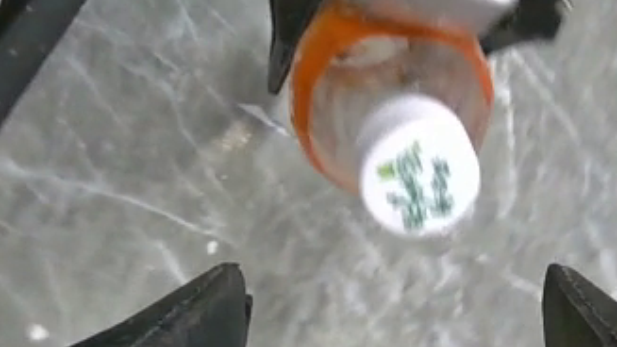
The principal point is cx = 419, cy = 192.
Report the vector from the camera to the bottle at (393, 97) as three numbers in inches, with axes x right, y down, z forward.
[-0.3, -1.0, 7.7]

